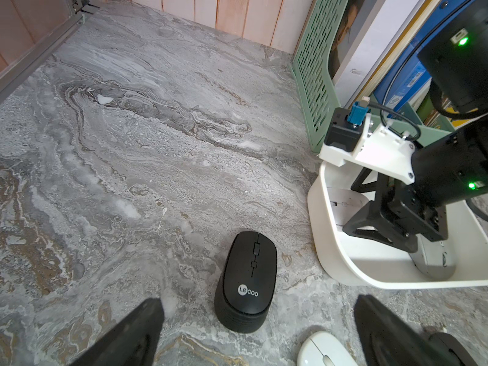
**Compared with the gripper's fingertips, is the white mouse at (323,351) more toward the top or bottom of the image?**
Bottom

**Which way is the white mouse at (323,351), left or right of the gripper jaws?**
Right

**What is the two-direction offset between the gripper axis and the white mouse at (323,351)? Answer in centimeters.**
6.5cm to the right, then 14.0cm down

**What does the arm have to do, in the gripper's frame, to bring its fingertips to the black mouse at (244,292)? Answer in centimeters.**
1.4cm to the left, then 8.6cm down, then 7.1cm forward

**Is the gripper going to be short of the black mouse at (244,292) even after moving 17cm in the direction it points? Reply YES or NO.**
NO

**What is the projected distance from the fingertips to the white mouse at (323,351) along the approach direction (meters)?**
Approx. 0.050m

